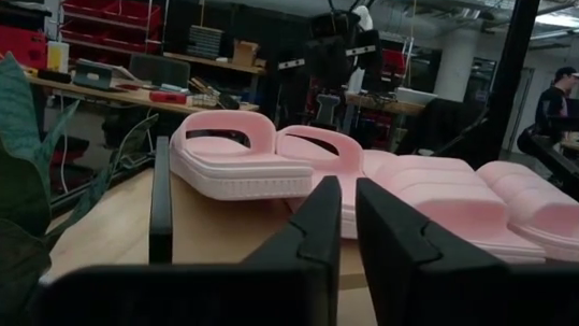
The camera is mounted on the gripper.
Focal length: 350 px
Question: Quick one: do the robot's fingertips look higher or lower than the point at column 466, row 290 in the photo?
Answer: higher

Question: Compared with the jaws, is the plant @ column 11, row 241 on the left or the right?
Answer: left

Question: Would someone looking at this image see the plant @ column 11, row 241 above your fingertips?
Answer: no

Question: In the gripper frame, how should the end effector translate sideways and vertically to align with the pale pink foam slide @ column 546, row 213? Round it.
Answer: 19 cm right, 11 cm down

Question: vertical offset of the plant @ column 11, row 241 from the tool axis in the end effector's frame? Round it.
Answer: 6 cm down

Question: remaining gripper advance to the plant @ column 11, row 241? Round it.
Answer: 6 cm

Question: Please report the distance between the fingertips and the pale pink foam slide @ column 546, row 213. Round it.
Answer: 28 cm

